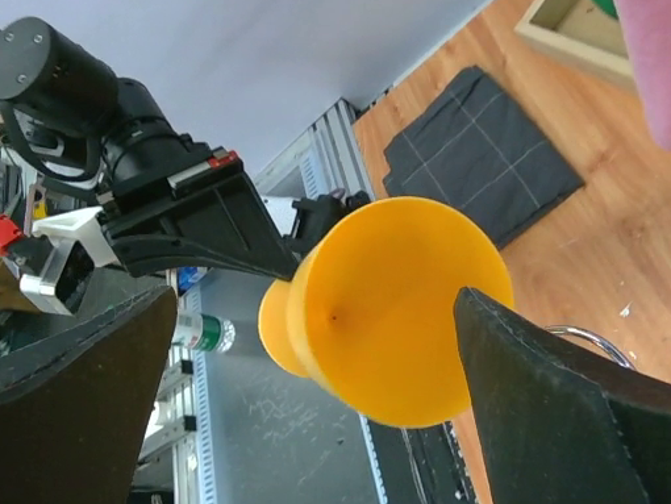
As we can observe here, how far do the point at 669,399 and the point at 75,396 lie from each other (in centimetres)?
9.6

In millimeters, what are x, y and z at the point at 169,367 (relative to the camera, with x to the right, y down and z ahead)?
(-332, 230, 1028)

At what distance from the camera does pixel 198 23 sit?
28.87 inches

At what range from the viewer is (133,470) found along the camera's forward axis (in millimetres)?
122

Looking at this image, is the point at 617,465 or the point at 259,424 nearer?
the point at 617,465

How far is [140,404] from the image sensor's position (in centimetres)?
12.4

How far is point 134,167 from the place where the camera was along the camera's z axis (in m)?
0.351

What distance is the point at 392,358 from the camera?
7.76 inches

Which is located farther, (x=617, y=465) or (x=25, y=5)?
(x=25, y=5)

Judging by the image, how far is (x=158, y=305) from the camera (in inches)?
5.35

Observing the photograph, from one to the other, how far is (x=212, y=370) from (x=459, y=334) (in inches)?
34.51

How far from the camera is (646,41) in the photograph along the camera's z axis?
28.4 cm

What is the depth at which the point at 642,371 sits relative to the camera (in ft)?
1.574

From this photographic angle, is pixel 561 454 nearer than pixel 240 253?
Yes

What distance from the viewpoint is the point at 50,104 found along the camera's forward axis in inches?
12.72

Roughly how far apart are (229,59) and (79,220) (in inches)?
21.44

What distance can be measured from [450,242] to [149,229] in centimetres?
21.4

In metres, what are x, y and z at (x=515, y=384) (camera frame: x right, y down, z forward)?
(0.036, 0.026, 0.103)

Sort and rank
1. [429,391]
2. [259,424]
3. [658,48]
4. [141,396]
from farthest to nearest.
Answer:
[259,424], [658,48], [429,391], [141,396]

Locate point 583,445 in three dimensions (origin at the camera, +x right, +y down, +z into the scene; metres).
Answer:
(0.036, 0.028, 0.075)

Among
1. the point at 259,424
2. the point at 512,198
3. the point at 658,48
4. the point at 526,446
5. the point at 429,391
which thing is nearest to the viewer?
the point at 526,446

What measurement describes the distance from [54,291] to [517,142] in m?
0.521

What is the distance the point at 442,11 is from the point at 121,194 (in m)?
0.671
